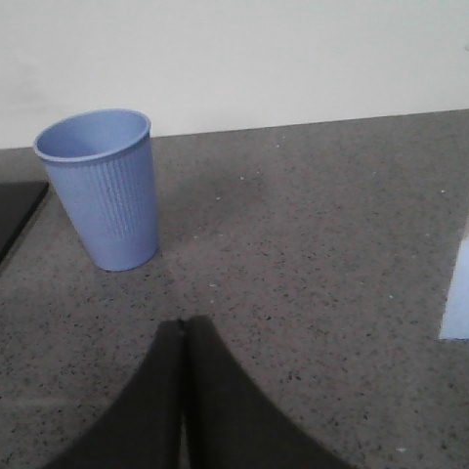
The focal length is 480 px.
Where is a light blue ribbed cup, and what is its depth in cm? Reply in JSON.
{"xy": [112, 175], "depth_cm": 31.0}
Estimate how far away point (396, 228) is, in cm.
37.2
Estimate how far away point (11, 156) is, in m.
0.57
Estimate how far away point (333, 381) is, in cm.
26.9
